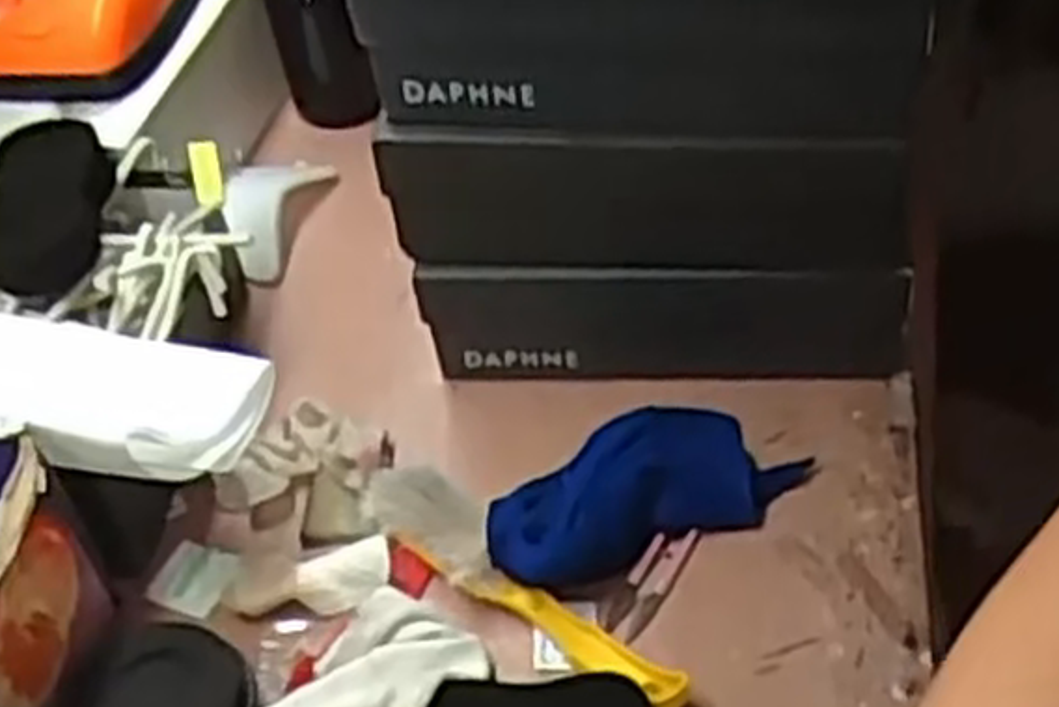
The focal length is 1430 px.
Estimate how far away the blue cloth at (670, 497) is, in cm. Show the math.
Opposite edges: (502, 570), (814, 459)
True size ≈ 19.6 cm
Size in the image = sqrt((814 - 502)^2 + (570 - 459)^2) = 331 px
Distance from the camera = focal length * true size / size in the image = 1430 * 19.6 / 331 = 84.7 cm
